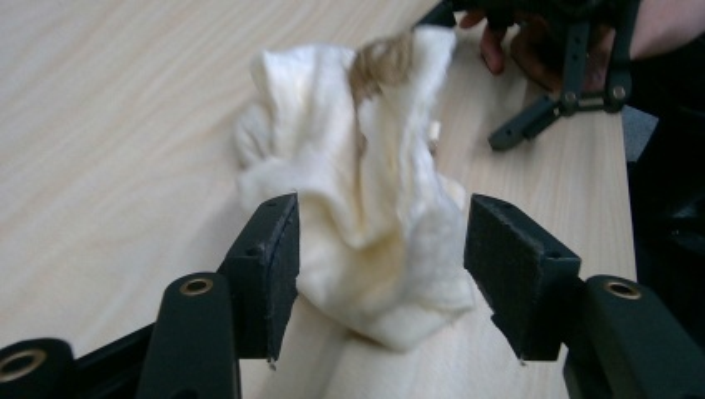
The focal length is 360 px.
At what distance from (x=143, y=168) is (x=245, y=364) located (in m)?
0.108

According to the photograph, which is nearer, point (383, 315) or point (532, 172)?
point (383, 315)

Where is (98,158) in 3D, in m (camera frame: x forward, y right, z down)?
(0.176, -0.125, -0.020)

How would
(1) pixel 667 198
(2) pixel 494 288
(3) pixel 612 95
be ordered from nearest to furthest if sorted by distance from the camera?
(2) pixel 494 288, (3) pixel 612 95, (1) pixel 667 198

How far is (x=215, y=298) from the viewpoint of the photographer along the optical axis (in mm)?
63

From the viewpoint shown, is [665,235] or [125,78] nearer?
[125,78]

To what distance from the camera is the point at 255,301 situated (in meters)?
0.070

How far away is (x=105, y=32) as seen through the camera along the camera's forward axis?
0.739 ft

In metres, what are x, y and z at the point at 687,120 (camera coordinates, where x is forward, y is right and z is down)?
(0.301, 0.281, -0.067)

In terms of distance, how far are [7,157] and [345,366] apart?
0.600ft

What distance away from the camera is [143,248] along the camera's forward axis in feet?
0.516

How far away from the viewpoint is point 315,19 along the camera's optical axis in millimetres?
276

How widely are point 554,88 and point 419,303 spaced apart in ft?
0.729

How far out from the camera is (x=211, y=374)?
0.048 metres

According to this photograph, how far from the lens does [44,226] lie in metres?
0.154

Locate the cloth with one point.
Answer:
(366,206)

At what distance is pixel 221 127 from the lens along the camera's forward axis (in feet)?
0.661

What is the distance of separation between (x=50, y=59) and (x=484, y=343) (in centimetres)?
27.8
